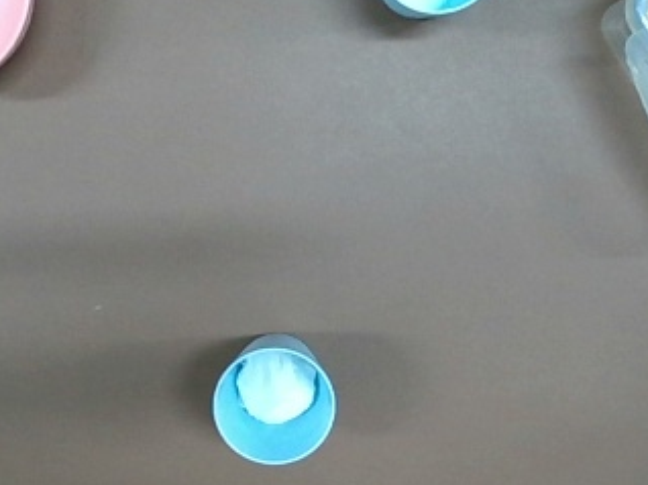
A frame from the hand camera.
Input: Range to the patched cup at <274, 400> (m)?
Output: approx. 0.551 meters
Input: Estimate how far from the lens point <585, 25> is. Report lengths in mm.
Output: approx. 549 millimeters
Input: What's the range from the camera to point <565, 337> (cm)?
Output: approx. 57.6 centimeters
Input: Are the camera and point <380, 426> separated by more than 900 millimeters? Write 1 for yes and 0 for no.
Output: 0
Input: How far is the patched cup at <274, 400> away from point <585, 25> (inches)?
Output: approx. 13.3 inches
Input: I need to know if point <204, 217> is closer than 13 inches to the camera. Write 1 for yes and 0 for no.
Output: 0
